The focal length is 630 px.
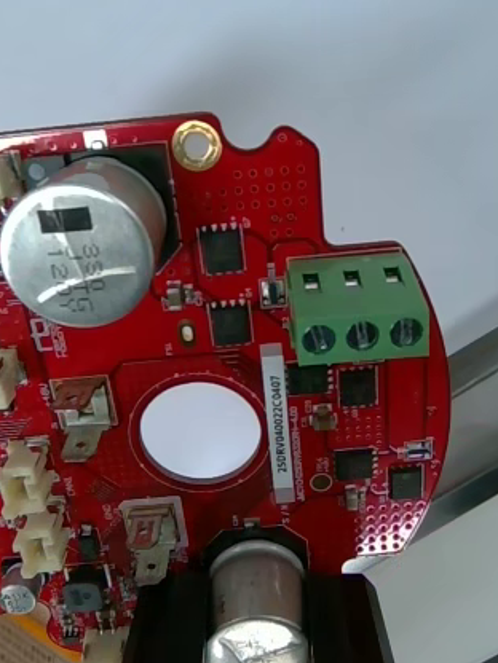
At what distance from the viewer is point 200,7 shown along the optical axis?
130 mm

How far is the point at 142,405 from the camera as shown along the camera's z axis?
95mm

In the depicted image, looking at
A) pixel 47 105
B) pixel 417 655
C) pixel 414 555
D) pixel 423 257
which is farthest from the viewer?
pixel 417 655

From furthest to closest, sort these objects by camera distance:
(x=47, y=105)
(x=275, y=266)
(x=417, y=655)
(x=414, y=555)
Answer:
(x=417, y=655)
(x=414, y=555)
(x=47, y=105)
(x=275, y=266)

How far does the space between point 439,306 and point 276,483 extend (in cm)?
9.3

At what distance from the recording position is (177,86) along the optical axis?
0.449ft

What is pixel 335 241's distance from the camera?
0.160m

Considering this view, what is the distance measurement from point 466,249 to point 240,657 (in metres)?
0.118

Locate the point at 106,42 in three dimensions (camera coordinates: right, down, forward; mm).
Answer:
(-30, -62, 131)

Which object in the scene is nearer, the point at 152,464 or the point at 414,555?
the point at 152,464

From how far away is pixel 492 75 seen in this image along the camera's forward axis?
0.145 metres

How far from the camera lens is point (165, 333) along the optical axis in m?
0.091

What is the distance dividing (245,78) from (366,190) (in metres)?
0.041

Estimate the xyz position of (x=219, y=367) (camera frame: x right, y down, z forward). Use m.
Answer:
(-0.004, 0.005, 0.093)

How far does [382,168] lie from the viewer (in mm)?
152

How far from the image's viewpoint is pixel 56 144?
0.267 feet

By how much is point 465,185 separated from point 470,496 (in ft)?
0.270

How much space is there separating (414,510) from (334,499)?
0.54 inches

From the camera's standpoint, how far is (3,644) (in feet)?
0.606

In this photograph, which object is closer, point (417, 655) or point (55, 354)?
point (55, 354)

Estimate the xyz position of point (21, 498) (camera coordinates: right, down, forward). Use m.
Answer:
(-0.035, 0.026, 0.098)

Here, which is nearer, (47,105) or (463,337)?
(47,105)

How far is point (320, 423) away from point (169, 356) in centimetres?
2.5
